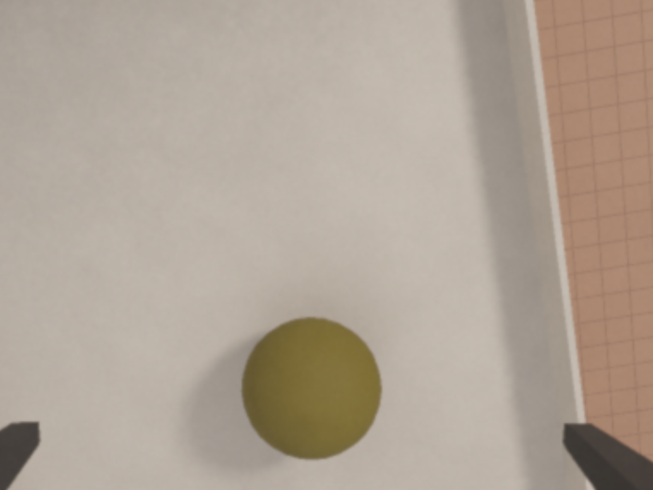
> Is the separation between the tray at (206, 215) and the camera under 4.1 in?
no
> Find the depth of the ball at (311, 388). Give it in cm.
It's about 17.6 cm away.
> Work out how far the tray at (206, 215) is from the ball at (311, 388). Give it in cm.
I get 6.8 cm.
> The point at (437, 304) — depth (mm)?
I'd say 215 mm.
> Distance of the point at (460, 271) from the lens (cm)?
About 21.3 cm from the camera.
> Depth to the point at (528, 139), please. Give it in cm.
The point at (528, 139) sits about 19.9 cm away.
